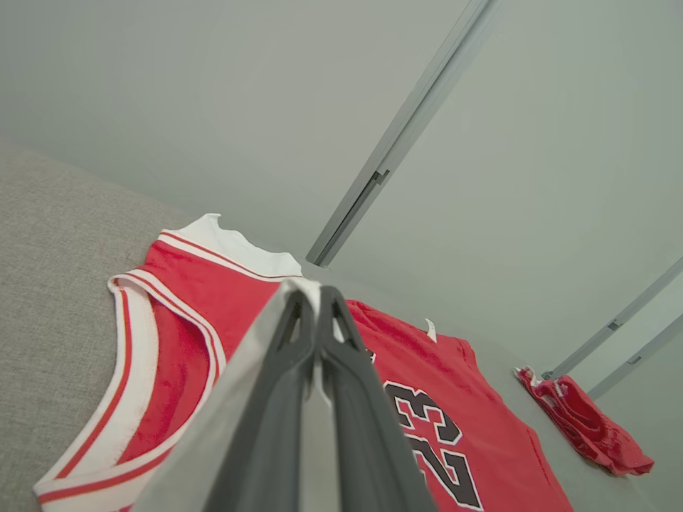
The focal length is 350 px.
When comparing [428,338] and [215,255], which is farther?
[428,338]

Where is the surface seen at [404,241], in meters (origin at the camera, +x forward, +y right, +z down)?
(0.857, 0.153, -0.035)

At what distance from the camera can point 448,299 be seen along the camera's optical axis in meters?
0.977

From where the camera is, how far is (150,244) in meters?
0.305

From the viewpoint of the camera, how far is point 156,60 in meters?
0.558

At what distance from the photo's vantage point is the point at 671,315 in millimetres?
1052

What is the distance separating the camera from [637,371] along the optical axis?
1065 millimetres

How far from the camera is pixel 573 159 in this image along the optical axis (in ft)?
2.756

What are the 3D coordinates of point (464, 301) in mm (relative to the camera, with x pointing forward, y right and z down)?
(995, 349, 130)

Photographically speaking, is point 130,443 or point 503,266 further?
point 503,266

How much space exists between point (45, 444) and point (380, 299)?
1.326 ft

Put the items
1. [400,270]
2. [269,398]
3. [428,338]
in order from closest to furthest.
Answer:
1. [269,398]
2. [428,338]
3. [400,270]

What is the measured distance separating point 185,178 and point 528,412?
0.686 m

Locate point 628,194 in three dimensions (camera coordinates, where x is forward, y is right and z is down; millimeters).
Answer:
(925, 750, -161)

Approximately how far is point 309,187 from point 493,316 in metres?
0.688

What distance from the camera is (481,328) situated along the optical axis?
1.060 meters

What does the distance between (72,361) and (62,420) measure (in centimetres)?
3.5

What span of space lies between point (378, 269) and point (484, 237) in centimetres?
28.1

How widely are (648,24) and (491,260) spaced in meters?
0.583

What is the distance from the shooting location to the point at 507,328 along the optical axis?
108.6 cm

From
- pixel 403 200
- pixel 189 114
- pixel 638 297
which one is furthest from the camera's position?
pixel 638 297

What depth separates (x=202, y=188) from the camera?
0.679m

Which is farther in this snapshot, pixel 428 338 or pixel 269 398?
pixel 428 338
